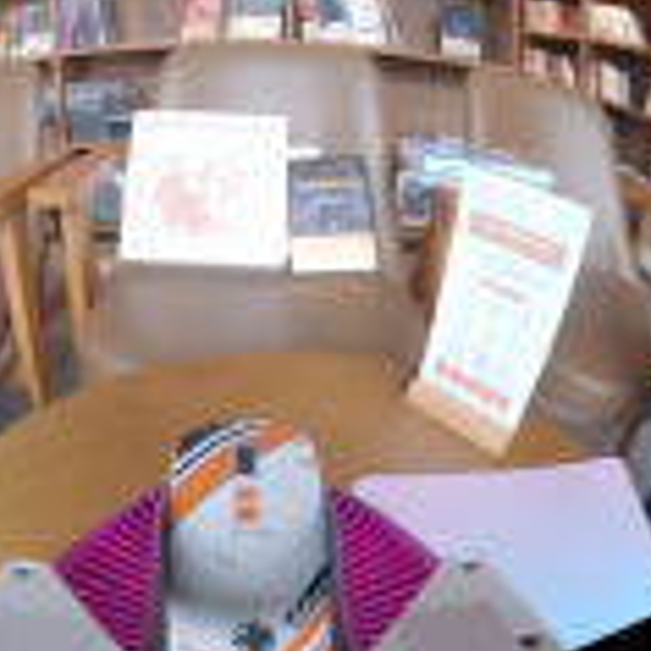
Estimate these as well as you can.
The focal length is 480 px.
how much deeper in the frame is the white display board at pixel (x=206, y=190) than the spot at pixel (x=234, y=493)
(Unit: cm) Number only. 67.7
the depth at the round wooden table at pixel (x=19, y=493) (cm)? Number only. 28.7
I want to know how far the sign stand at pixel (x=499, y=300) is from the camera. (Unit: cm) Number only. 35.3
